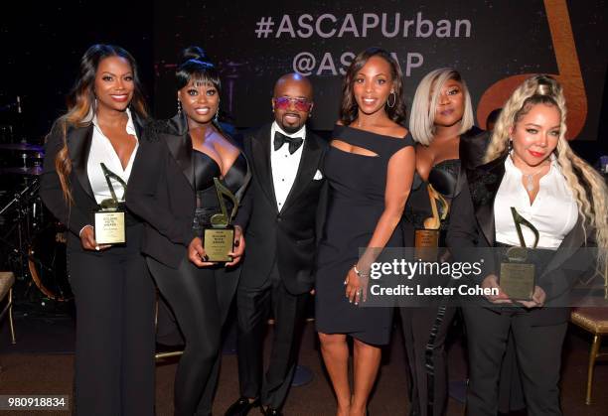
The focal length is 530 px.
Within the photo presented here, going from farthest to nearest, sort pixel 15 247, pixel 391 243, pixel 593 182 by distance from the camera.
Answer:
pixel 15 247
pixel 391 243
pixel 593 182

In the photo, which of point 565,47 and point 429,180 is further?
point 565,47

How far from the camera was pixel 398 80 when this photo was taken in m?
2.69

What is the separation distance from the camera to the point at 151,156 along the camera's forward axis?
2.51m

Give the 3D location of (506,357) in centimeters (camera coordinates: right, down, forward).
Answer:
(94, 70, 246)

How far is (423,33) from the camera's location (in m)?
5.36

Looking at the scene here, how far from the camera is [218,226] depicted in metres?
2.44

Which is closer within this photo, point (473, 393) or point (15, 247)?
point (473, 393)

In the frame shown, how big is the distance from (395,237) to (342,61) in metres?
3.20

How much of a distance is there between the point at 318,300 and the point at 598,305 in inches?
87.7

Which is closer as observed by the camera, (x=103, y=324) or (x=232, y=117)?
(x=103, y=324)

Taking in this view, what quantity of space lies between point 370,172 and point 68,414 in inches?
90.2

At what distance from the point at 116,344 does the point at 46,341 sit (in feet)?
7.01

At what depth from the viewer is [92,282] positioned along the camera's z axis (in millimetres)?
2494

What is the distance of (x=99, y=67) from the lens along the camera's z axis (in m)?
2.58

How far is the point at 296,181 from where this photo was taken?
112 inches

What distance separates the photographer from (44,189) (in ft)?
8.39

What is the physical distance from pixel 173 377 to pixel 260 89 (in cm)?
308

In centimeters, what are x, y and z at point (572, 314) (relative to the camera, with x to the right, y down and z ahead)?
(185, 73, 362)

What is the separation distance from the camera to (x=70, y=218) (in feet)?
8.22

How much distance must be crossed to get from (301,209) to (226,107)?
2.97 meters

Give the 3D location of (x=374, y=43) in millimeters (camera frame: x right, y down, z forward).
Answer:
(718, -1690, 5391)

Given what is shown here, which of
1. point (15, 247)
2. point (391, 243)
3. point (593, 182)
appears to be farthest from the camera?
point (15, 247)
